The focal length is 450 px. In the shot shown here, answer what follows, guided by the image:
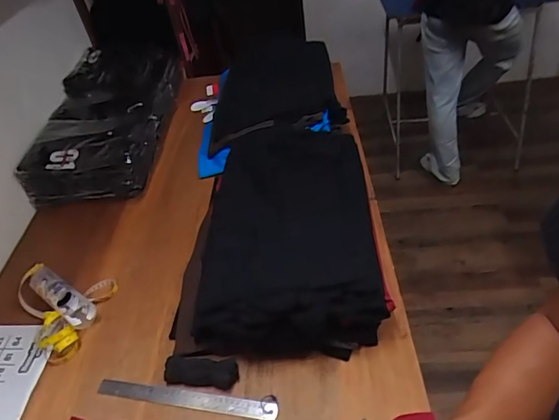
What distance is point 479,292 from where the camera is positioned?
183.9cm

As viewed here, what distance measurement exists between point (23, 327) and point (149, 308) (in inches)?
9.97

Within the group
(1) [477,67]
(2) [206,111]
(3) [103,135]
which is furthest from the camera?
(1) [477,67]

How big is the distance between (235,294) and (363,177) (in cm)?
52.0

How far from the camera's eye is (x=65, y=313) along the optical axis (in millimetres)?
922

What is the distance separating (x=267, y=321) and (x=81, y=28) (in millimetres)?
1272

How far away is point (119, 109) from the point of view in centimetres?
131.0

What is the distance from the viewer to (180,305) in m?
0.888

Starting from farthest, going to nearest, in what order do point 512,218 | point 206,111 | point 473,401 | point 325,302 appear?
point 512,218 → point 206,111 → point 325,302 → point 473,401

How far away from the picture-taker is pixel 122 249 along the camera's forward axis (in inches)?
41.18

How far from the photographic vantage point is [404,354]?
79.5 centimetres

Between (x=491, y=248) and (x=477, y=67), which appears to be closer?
(x=491, y=248)

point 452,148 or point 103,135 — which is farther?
point 452,148

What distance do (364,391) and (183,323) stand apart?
0.357 meters

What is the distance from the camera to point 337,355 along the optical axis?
797 mm

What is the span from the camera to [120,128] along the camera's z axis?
1156mm

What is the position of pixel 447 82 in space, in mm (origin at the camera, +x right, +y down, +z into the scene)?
(762, -578, 2036)

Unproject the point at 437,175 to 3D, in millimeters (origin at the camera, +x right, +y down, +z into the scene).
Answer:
(839, -180, 2376)

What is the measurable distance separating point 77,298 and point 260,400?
43.6 centimetres

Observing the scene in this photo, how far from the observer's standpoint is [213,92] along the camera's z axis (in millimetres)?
1570

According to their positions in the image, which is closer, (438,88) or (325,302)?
(325,302)

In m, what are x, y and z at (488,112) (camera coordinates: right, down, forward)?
(1.211, -0.562, 2.599)

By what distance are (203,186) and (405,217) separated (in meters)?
1.243
